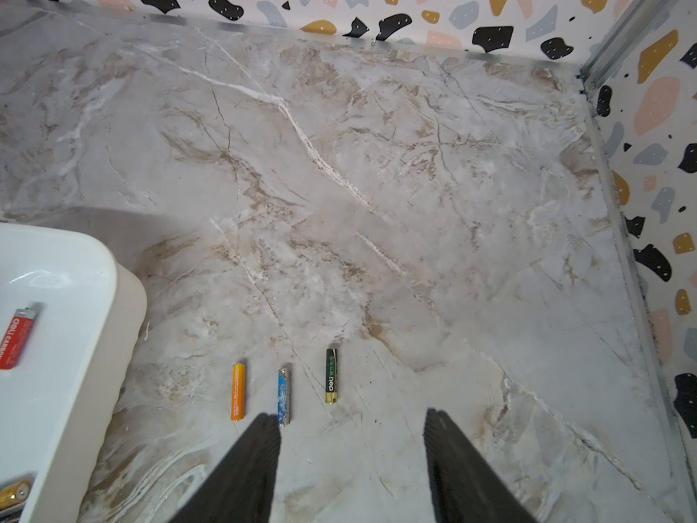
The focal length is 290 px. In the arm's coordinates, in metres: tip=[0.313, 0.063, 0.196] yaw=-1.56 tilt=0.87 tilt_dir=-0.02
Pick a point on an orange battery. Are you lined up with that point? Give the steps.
Orange battery: pixel (238, 375)
Spot straight below the gripper: (346, 407)
Offset right in the picture ≈ -0.097 m
Offset up in the picture ≈ 0.024 m
Picture right, in the arm's axes = (cos(yaw), sin(yaw)) = (cos(-1.56), sin(-1.56)) = (0.011, -1.000)
Picture up, in the arm's axes = (-sin(yaw), cos(yaw)) = (1.000, 0.011)
Move = offset right × picture right + offset up × picture up = -0.097 × (0.011, -1.000) + 0.024 × (1.000, 0.011) = (0.023, 0.097) m
Goal = tip + move = (0.313, 0.063) + (0.023, 0.097) = (0.336, 0.160) m
Distance to move = √(0.023² + 0.097²) = 0.100 m
Lined up (within 0.02 m)? 0.100 ≥ 0.02, so no
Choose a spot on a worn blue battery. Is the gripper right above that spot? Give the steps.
Worn blue battery: pixel (285, 371)
Spot straight below the gripper: (346, 407)
Offset right in the picture ≈ -0.056 m
Offset up in the picture ≈ 0.028 m
Picture right, in the arm's axes = (cos(yaw), sin(yaw)) = (cos(-1.56), sin(-1.56)) = (0.011, -1.000)
Picture up, in the arm's axes = (-sin(yaw), cos(yaw)) = (1.000, 0.011)
Move = offset right × picture right + offset up × picture up = -0.056 × (0.011, -1.000) + 0.028 × (1.000, 0.011) = (0.027, 0.056) m
Goal = tip + move = (0.313, 0.063) + (0.027, 0.056) = (0.340, 0.119) m
Distance to move = √(0.027² + 0.056²) = 0.062 m
Lined up (within 0.02 m)? 0.062 ≥ 0.02, so no
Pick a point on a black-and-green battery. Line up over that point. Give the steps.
Black-and-green battery: pixel (331, 351)
Spot straight below the gripper: (346, 407)
Offset right in the picture ≈ -0.016 m
Offset up in the picture ≈ 0.044 m
Picture right, in the arm's axes = (cos(yaw), sin(yaw)) = (cos(-1.56), sin(-1.56)) = (0.011, -1.000)
Picture up, in the arm's axes = (-sin(yaw), cos(yaw)) = (1.000, 0.011)
Move = offset right × picture right + offset up × picture up = -0.016 × (0.011, -1.000) + 0.044 × (1.000, 0.011) = (0.044, 0.016) m
Goal = tip + move = (0.313, 0.063) + (0.044, 0.016) = (0.357, 0.079) m
Distance to move = √(0.044² + 0.016²) = 0.047 m
Lined up before moving (within 0.02 m)? 0.047 ≥ 0.02, so no
